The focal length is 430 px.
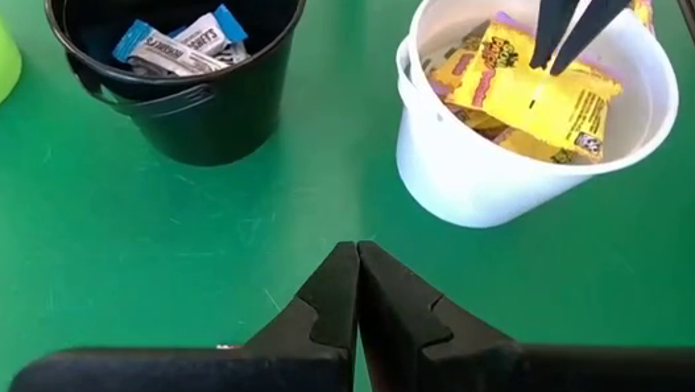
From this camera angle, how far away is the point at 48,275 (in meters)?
0.27

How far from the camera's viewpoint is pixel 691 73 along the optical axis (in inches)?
16.25

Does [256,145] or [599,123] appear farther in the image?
[256,145]

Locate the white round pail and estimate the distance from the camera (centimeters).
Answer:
(476, 174), 23.7 centimeters

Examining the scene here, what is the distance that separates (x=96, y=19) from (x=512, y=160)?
0.879ft

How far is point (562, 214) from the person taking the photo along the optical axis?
1.089 feet

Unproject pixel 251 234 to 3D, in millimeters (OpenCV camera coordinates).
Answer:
(-68, 27, 296)

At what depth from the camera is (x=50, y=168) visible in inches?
11.77

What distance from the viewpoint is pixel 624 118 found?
10.32 inches

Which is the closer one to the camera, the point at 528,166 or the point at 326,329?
the point at 326,329

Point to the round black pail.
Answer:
(177, 45)

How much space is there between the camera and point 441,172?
26.0cm

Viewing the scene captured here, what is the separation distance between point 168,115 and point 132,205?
9.6 cm

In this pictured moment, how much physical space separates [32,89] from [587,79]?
0.40 m

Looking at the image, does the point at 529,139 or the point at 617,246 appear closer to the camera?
the point at 529,139

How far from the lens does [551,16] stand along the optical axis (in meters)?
0.21

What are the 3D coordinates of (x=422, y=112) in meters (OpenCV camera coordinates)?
(0.039, -0.044, 0.229)

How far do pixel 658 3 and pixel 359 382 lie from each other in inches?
18.95

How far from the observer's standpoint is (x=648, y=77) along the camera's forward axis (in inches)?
9.97
